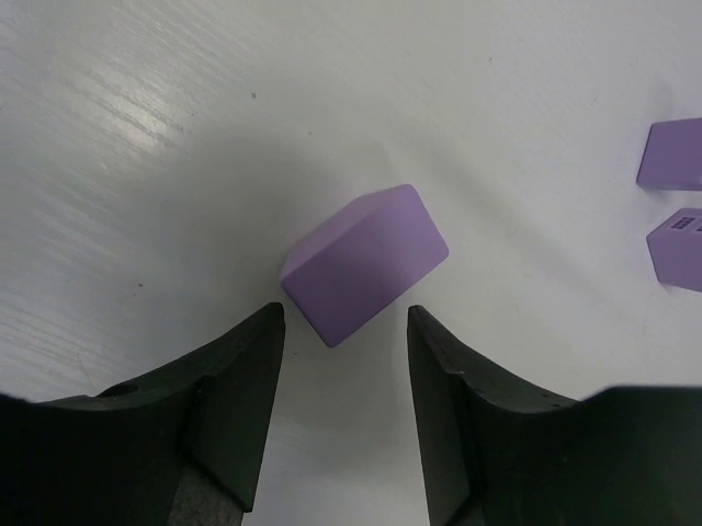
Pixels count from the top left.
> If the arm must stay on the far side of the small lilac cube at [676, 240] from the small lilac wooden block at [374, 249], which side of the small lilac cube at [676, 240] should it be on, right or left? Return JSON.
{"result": "right"}
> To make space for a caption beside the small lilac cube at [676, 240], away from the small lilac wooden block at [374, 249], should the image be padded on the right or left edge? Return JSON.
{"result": "right"}
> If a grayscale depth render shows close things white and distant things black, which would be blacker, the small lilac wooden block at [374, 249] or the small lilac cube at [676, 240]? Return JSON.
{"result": "the small lilac cube"}
